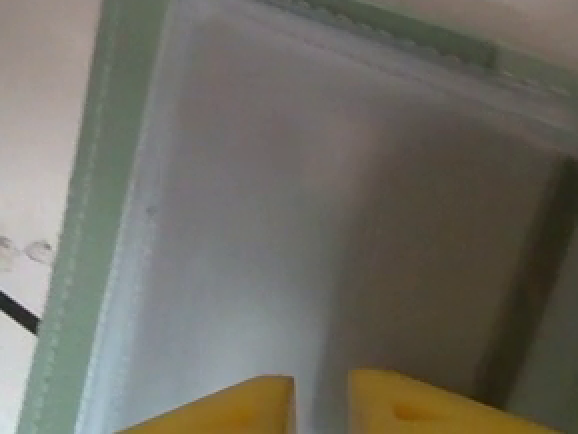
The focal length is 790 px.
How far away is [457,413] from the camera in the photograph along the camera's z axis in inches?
3.14

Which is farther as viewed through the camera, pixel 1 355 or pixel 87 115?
pixel 1 355

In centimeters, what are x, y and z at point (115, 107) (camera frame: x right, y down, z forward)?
(-2.8, -1.8, 12.7)

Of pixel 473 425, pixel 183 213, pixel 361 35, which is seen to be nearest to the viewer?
pixel 473 425

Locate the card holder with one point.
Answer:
(325, 215)

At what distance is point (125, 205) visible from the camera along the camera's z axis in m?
0.129

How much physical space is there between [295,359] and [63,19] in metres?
0.069

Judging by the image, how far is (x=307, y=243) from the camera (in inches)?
4.25

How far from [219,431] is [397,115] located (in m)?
0.043

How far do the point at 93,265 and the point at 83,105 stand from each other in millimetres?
27

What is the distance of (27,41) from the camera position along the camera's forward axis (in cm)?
13.8

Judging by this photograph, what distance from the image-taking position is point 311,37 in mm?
102

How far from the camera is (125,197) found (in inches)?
5.08

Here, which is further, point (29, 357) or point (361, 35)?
point (29, 357)

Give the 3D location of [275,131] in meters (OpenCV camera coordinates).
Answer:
(-0.002, -0.012, 0.108)

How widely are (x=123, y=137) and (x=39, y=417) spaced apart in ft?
0.200

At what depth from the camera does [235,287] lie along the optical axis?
4.61 inches

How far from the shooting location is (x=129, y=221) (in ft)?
0.424
